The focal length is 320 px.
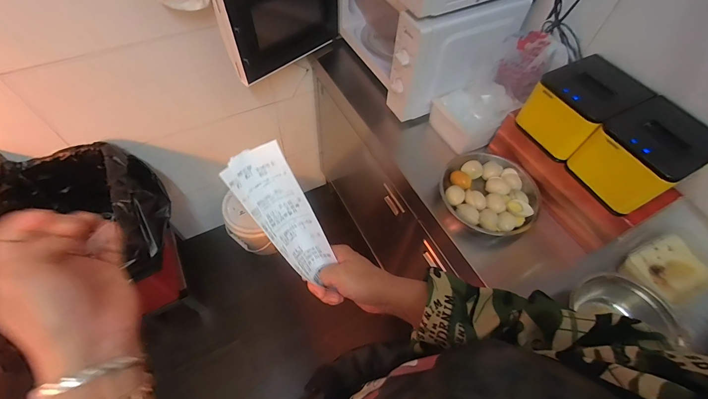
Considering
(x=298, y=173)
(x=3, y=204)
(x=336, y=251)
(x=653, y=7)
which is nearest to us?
(x=336, y=251)

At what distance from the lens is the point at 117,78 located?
93.3 centimetres

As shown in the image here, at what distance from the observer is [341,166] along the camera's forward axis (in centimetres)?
151.2

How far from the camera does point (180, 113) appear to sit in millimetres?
1093

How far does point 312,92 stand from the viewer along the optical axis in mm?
1263

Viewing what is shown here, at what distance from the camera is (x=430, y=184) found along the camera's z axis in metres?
0.72

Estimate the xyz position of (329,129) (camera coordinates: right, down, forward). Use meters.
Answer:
(-0.105, -0.306, 1.398)

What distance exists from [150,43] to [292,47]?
0.39m

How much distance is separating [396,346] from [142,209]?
0.88 meters

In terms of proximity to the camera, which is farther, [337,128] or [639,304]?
[337,128]

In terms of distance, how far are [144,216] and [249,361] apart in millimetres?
799

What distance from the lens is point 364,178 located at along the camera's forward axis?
1456mm

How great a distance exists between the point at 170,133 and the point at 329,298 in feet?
3.40

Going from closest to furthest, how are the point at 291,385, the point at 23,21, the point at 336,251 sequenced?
the point at 336,251, the point at 23,21, the point at 291,385

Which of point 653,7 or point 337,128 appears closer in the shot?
point 653,7

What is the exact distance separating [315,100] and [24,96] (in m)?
0.85

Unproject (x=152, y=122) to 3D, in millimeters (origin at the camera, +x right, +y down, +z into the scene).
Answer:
(-679, -258, 1079)

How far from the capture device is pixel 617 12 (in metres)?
0.65

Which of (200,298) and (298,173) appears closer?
(200,298)

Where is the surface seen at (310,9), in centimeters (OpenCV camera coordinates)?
(-13.2, -57.3, 96.7)

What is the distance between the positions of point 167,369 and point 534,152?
1494 millimetres

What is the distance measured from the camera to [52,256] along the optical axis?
0.713ft

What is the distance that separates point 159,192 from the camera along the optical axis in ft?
3.59
